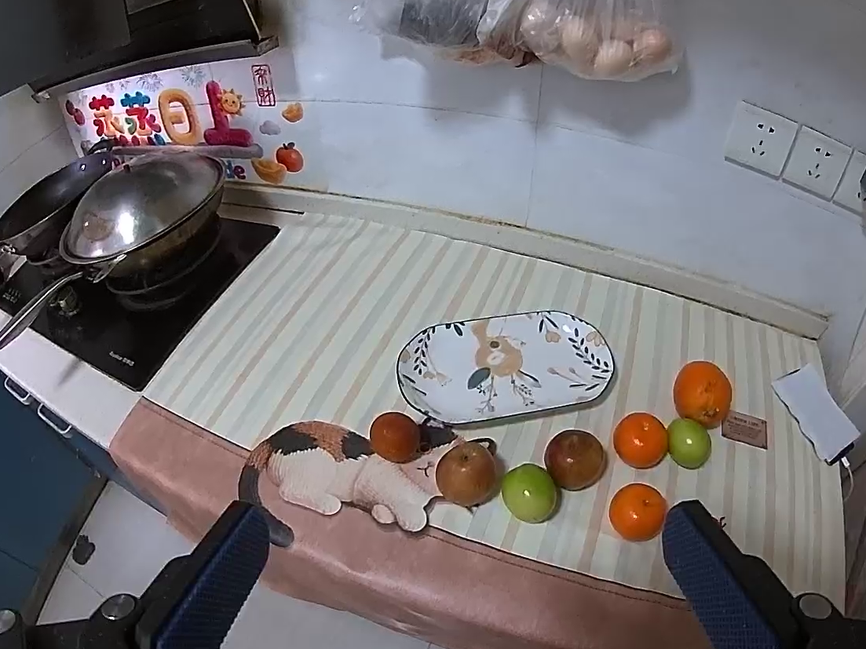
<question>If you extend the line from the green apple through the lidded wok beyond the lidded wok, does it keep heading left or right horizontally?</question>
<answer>Left.</answer>
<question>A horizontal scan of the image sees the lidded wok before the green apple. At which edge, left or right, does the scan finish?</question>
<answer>Right.</answer>
